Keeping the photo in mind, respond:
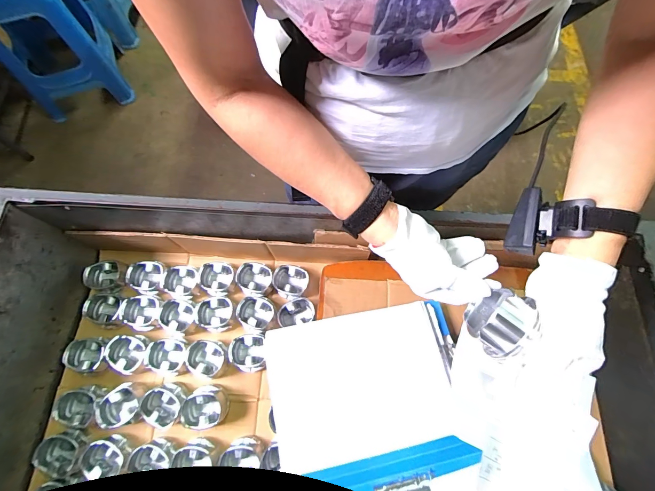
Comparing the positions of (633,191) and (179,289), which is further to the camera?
(179,289)

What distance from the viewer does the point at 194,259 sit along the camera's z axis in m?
0.725

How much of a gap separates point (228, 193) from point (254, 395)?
85.8cm

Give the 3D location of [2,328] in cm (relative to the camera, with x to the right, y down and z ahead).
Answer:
(-53.1, 13.5, 51.6)

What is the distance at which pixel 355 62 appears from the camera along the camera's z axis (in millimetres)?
241

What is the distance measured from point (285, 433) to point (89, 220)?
1.680 feet

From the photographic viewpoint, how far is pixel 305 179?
321 millimetres

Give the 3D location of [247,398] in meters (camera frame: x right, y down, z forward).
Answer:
(-0.158, 0.302, 0.624)

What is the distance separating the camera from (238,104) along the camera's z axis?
29.1 cm

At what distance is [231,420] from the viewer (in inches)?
24.00

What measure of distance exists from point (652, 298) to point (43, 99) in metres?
1.849

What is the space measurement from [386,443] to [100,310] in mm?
622

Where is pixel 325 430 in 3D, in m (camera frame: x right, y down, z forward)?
(-0.003, 0.314, 0.535)

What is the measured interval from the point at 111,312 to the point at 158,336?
0.341 feet

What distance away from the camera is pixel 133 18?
1.476 m

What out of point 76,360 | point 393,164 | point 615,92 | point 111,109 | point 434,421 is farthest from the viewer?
point 111,109

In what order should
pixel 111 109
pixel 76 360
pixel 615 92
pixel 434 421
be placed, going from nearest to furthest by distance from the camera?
pixel 615 92, pixel 434 421, pixel 76 360, pixel 111 109

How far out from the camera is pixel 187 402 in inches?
23.31

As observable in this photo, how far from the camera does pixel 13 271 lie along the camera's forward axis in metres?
0.533

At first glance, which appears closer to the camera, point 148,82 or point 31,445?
point 31,445

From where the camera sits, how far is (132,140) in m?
1.303

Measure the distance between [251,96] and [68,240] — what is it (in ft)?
1.953

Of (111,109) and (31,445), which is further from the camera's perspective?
(111,109)
